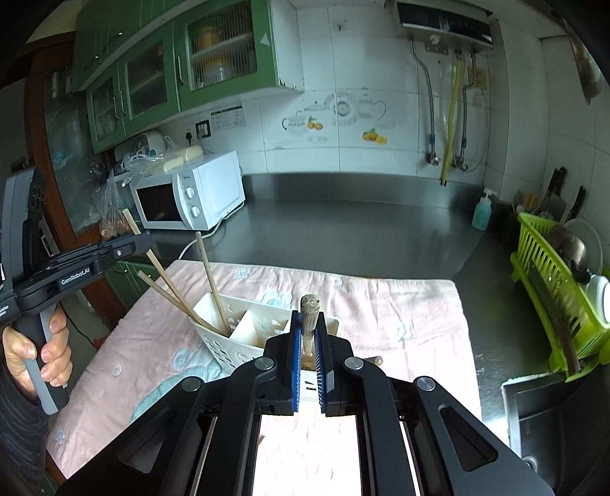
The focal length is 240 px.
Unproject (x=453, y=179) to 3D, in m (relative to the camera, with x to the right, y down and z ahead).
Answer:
(0.625, -0.338, 0.799)

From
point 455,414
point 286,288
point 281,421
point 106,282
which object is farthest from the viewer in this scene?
point 106,282

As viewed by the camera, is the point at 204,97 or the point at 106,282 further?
the point at 106,282

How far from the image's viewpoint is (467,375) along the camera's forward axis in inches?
11.66

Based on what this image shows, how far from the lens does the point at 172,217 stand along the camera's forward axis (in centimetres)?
83.8

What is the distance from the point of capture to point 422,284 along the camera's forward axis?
1.621 feet

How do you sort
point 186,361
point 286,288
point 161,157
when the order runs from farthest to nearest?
point 161,157
point 286,288
point 186,361

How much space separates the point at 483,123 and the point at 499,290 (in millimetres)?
679

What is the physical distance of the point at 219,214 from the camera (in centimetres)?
86.7

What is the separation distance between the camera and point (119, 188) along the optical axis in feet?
2.985

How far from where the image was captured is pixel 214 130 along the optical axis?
0.935 metres

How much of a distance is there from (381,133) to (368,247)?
502 millimetres

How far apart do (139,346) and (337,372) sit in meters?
0.517

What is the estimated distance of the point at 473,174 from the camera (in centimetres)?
75.2

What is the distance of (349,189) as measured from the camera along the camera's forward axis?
0.952m

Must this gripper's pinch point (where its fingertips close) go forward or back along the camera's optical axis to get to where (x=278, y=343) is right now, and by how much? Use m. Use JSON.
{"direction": "back", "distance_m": 0.037}

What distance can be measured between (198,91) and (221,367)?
78.1 cm

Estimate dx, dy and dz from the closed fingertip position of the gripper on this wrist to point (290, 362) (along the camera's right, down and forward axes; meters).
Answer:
(-0.006, 0.000, -0.050)

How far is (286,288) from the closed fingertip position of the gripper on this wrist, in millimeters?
404

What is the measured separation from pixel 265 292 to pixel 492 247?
29.42 inches

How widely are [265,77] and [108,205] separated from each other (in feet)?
3.350

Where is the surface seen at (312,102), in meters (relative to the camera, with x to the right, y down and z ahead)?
(0.031, -0.631, 0.788)

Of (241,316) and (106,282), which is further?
(106,282)

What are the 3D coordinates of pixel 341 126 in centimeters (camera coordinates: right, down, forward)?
(14.9, -53.5, 82.4)

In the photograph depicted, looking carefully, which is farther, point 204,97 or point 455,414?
point 204,97

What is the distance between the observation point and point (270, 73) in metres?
0.498

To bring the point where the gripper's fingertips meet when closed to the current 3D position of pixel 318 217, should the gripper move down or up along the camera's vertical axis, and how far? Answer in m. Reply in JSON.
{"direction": "up", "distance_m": 0.190}
